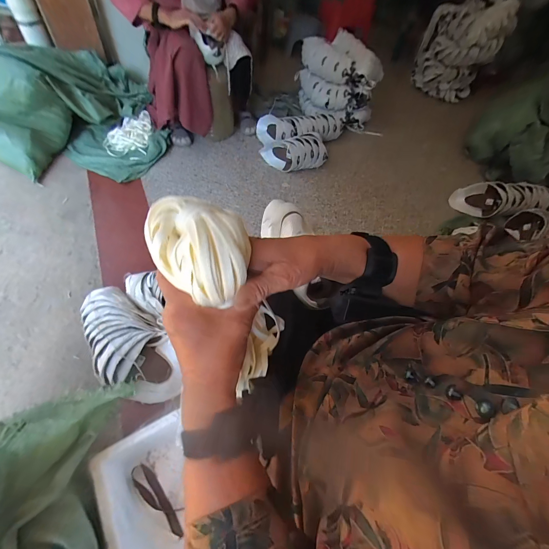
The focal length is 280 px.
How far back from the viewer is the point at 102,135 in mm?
1472

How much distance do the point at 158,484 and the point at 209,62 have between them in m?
1.606

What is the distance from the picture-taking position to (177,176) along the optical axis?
52.95 inches

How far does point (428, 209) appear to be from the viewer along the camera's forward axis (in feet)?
4.610

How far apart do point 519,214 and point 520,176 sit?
1.301ft

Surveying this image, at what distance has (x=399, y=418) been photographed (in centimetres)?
21.1

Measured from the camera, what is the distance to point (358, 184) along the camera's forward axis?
147.5 centimetres

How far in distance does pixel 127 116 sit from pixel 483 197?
1833mm

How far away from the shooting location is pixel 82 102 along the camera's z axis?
1363mm

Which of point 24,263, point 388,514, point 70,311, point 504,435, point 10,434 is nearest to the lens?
point 504,435

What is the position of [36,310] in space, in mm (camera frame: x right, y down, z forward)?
(-792, 119, 939)

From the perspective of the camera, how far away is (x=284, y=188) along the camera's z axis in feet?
4.480

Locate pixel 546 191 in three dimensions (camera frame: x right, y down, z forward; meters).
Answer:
(1.298, -0.399, 1.346)

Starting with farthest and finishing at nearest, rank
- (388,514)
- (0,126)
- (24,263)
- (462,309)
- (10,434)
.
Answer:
1. (0,126)
2. (24,263)
3. (10,434)
4. (462,309)
5. (388,514)

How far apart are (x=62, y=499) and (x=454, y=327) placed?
26.96 inches

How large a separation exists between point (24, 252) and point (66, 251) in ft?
0.518

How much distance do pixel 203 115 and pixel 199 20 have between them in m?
0.357

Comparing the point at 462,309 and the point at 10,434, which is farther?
the point at 10,434

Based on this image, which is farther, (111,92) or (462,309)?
(111,92)

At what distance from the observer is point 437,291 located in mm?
303

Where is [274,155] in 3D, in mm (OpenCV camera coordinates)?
(-1, -610, 1445)

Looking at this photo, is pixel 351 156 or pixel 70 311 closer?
pixel 70 311

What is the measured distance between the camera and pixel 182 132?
1.495 m
